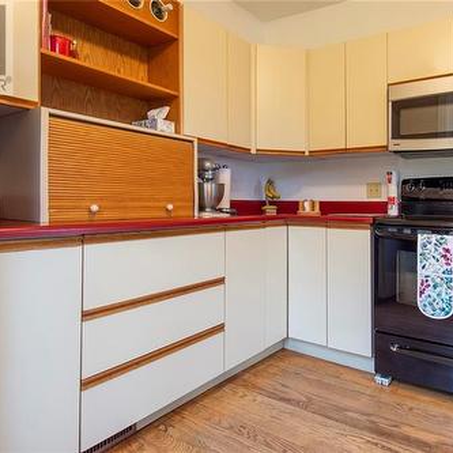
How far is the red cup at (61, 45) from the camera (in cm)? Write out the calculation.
Opposite edges: (49, 42), (76, 48)
Real size ≈ 11.9 cm
Size in the image = √((76 - 49)² + (48 - 42)²) = 28 px
Focal length ≈ 390 px
Distance = focal length × real size / size in the image = 390 × 11.9 / 28 = 165.8 cm
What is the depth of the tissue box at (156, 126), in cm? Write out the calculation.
Opposite edges: (131, 122), (175, 130)
Real size ≈ 22.3 cm
Size in the image = √((175 - 131)² + (130 - 122)²) = 45 px
Distance = focal length × real size / size in the image = 390 × 22.3 / 45 = 193.3 cm
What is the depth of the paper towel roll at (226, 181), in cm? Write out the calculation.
Opposite edges: (223, 166), (223, 209)
Real size ≈ 26.1 cm
Size in the image = 209 - 166 = 43 px
Distance = focal length × real size / size in the image = 390 × 26.1 / 43 = 236.7 cm
